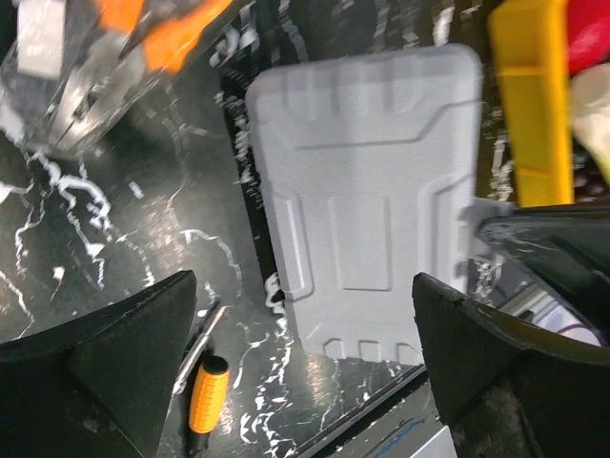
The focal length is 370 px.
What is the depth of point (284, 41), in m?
0.228
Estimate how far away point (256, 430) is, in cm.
32.3
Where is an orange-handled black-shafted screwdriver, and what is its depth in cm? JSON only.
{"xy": [208, 396], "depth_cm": 25.5}
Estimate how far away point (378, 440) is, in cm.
45.0
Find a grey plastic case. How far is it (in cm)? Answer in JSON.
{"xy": [365, 140], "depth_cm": 18.9}
